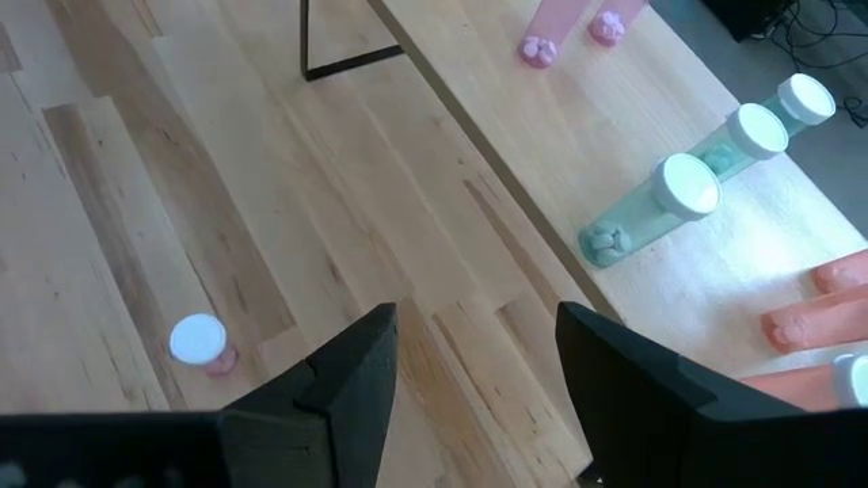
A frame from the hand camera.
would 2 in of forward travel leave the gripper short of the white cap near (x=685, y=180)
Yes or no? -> yes
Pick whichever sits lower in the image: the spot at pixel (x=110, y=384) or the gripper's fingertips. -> In the image, the spot at pixel (x=110, y=384) appears lower than the gripper's fingertips.
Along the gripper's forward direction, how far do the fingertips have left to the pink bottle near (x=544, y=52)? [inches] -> Around 7.5 in forward.
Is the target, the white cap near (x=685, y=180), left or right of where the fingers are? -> That's right.
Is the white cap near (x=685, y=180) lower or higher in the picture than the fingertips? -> The white cap near (x=685, y=180) is higher in the picture.
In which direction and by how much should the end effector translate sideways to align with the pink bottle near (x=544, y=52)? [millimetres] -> 49 mm to the right, approximately.
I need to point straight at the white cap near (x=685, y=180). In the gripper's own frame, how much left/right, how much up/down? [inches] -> You'd move 3.1 in to the right and 0.8 in up.
